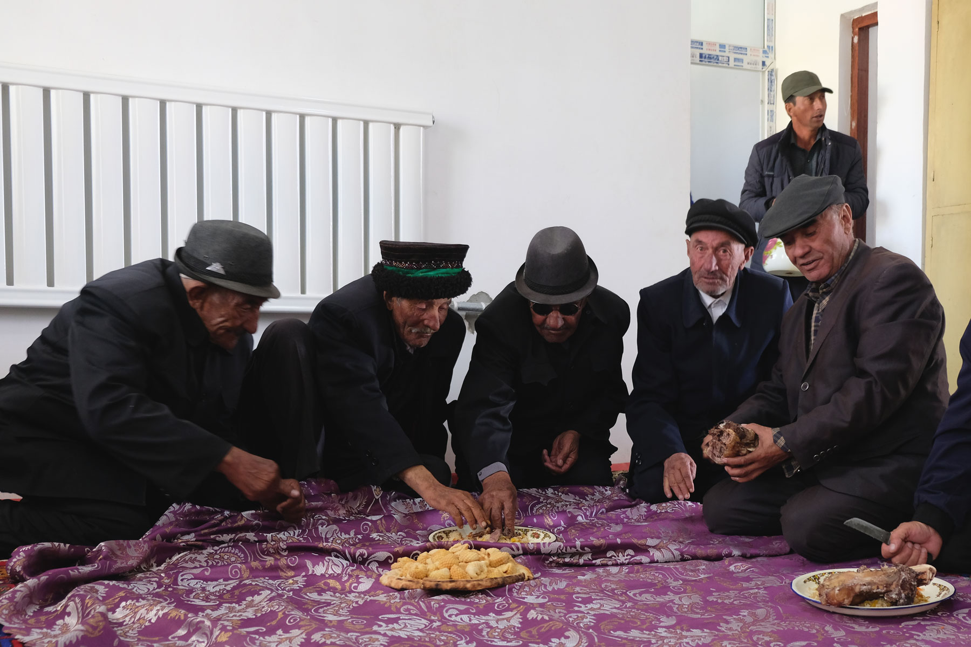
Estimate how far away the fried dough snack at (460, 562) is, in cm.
212.1
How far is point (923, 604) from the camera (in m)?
1.84
